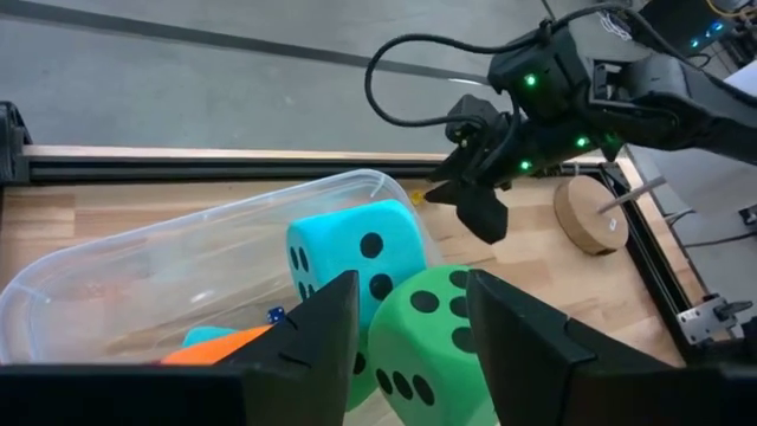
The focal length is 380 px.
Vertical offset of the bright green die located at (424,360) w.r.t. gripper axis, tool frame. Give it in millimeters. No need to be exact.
down by 79 mm

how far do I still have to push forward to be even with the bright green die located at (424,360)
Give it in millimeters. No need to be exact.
60 mm

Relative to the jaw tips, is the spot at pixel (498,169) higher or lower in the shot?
higher

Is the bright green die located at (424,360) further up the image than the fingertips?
no

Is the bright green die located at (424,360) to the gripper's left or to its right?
right

